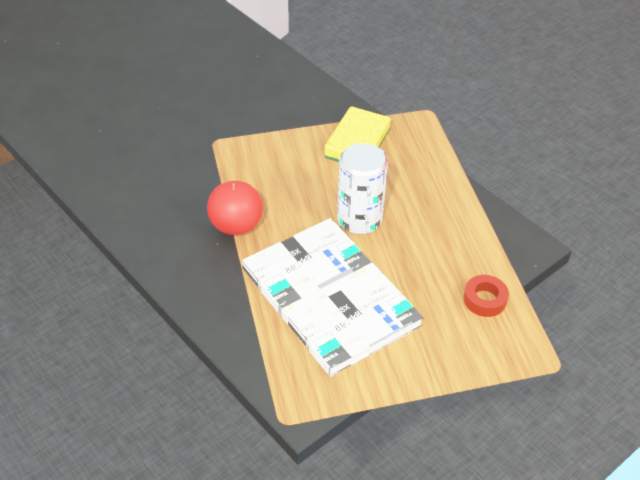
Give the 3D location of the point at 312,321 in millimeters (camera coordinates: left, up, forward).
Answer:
(10, -106, 1186)

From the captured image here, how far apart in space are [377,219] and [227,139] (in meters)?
0.30

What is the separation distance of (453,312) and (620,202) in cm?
156.6

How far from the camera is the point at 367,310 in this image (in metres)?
1.20

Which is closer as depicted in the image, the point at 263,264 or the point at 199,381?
the point at 263,264

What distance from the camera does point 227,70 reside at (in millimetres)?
1577

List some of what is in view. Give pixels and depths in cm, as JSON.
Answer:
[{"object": "book", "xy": [331, 296], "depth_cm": 121.5}, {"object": "can", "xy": [361, 188], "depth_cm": 124.5}]

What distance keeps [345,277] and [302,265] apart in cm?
6.2

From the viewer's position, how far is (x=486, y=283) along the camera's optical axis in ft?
4.06

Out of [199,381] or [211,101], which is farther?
[199,381]

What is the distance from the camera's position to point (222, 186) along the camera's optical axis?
128.1 centimetres

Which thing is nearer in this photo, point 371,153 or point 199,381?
point 371,153

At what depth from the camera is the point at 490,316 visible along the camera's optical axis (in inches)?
47.93

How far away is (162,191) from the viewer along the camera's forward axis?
4.498 feet

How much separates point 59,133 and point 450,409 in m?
1.14

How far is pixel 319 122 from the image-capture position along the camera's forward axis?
4.876 feet

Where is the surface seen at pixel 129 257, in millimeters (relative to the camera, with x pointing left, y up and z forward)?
(267, -25, 1280)

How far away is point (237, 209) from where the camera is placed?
49.65 inches
